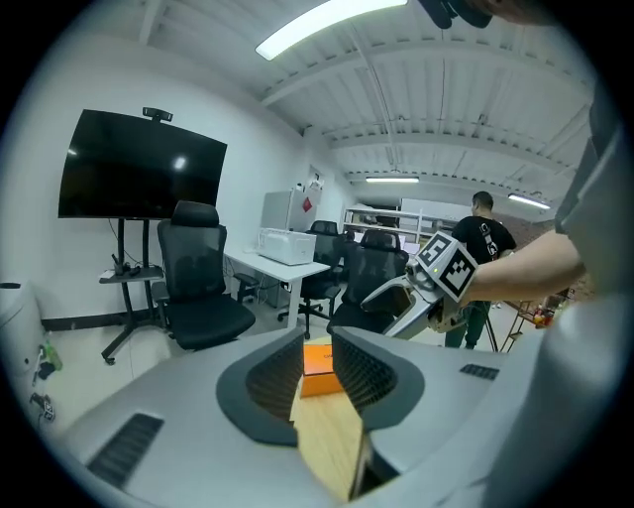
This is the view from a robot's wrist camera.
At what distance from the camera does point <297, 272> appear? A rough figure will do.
About 48 inches.

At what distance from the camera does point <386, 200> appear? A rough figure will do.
About 237 inches.

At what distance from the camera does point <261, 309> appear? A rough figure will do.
About 92 inches.

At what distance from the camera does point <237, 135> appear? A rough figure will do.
About 74 inches.

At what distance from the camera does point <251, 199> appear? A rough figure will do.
About 94 inches.

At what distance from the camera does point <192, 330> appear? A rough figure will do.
About 27 inches.

